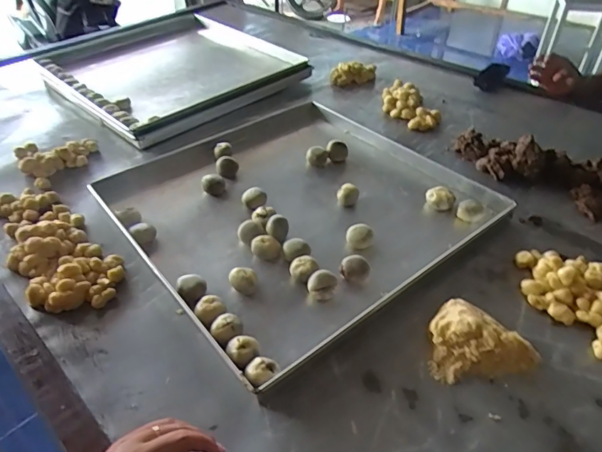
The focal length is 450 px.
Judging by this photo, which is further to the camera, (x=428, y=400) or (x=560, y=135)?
(x=560, y=135)

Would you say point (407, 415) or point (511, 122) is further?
point (511, 122)

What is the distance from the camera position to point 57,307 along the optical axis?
590 mm

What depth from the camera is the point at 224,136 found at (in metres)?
0.908

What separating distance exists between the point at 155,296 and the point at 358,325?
28.2 centimetres

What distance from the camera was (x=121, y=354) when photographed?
543mm

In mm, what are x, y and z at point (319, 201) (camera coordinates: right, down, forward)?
(32, -42, 778)

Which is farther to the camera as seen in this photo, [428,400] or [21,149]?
[21,149]

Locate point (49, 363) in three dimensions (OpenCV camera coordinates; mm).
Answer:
(-299, 163, 533)

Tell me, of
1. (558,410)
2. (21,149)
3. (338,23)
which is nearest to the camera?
(558,410)

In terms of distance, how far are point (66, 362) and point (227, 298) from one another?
0.209 metres

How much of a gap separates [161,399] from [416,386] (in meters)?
0.288

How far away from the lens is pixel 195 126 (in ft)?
3.142

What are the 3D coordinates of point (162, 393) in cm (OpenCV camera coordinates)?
(-15.7, 19.0, 51.0)

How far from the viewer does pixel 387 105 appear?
101.2 cm

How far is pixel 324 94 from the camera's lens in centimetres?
114.3

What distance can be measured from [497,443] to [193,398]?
1.071 ft

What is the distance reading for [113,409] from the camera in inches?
19.51

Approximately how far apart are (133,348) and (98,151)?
496mm

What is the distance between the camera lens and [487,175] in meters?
0.830

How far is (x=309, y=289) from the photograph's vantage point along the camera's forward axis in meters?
0.608

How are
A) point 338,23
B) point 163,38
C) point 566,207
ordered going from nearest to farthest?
1. point 566,207
2. point 163,38
3. point 338,23

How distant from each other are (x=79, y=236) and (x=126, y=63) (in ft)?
1.893
